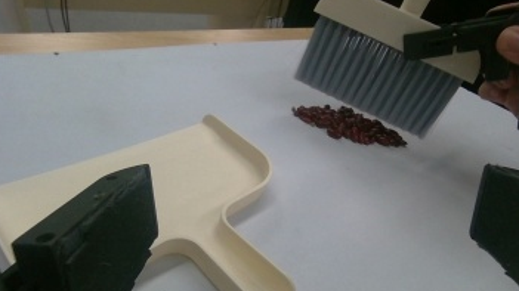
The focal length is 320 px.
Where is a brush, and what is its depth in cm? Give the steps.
Location: (354, 65)
Endpoints: (321, 17), (462, 82)
Span in pixels = √((462 − 321)² + (82 − 17)²) = 155 px
True span ≈ 14.6 cm
Distance = focal length × true span / span in pixels = 320 × 14.6 / 155 = 30.1 cm
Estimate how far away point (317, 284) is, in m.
0.204
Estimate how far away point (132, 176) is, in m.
0.079
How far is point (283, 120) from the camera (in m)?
0.349
